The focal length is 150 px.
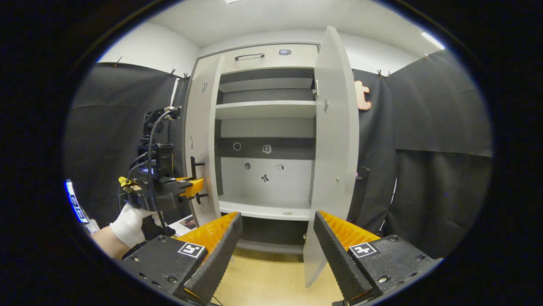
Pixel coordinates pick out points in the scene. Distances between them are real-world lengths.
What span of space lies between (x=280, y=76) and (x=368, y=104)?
76.7 centimetres

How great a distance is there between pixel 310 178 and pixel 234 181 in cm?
41.2

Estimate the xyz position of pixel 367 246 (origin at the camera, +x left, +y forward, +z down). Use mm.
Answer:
(-64, 60, 70)

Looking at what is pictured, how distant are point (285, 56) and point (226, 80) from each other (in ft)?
0.873

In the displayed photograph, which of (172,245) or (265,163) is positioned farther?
(265,163)

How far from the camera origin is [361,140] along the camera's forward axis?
0.849 meters

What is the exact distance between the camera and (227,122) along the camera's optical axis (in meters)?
0.769

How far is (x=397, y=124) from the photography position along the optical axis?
2.566 ft

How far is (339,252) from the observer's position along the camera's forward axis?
6.8 cm

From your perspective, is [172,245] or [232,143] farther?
[232,143]

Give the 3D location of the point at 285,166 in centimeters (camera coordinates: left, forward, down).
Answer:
(-7.2, 74.1, 7.8)

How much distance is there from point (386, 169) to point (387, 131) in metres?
0.324

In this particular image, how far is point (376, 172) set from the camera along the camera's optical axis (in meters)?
0.827

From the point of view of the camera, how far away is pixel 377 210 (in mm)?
811

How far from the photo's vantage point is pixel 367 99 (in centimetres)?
84.3

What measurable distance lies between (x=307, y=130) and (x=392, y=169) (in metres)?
0.777

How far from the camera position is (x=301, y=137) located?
724mm

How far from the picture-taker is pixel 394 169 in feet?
2.600

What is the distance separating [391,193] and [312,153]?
80.3 centimetres

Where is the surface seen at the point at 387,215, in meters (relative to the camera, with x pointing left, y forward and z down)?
(-0.950, 0.789, 0.571)

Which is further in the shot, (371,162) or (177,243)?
(371,162)
